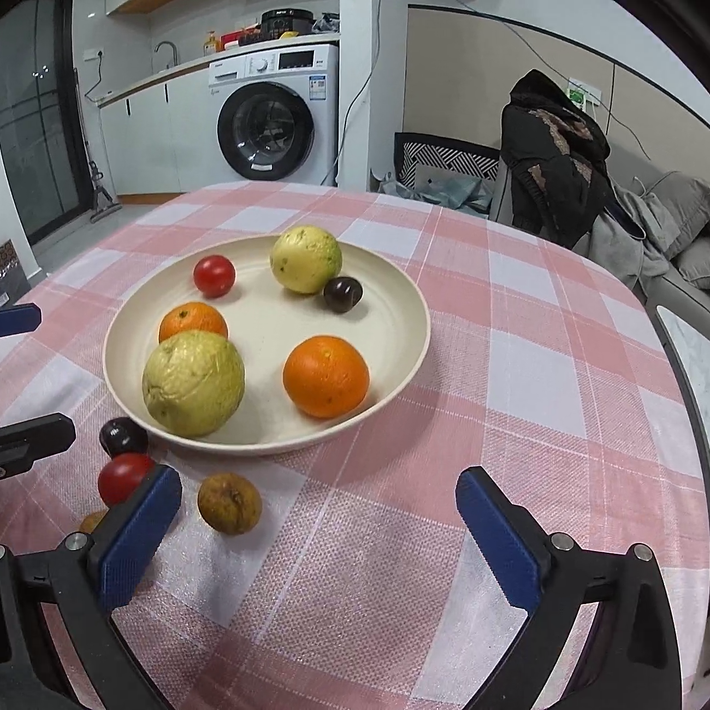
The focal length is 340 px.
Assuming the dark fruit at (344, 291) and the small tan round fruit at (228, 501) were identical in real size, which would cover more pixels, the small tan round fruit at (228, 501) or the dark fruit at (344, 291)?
the small tan round fruit
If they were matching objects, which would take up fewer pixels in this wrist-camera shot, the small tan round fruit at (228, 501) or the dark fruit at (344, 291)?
the dark fruit
